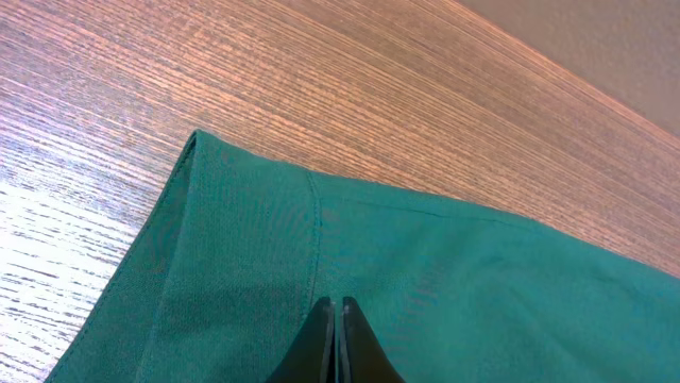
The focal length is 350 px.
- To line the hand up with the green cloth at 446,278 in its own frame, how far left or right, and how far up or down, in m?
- 0.046m to the right, then 0.026m down.
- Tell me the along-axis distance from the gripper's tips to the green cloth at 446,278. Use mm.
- Around 46mm.
